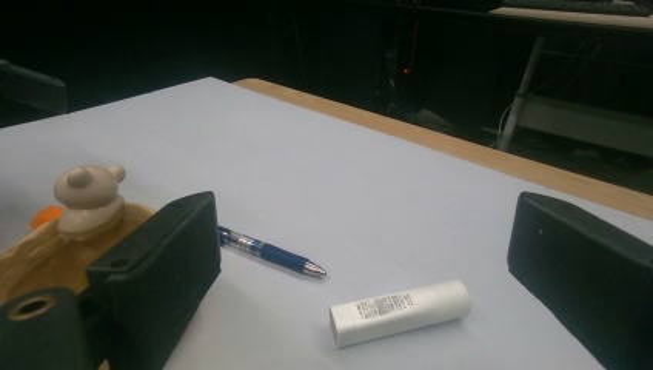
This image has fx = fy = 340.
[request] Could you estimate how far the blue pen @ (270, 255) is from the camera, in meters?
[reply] 0.259 m.
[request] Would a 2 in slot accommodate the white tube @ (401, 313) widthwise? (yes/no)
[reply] Yes.
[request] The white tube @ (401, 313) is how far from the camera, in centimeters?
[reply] 20.5 cm.
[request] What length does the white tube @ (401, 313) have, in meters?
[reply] 0.091 m.
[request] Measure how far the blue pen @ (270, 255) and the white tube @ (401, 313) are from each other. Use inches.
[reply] 4.2 in.
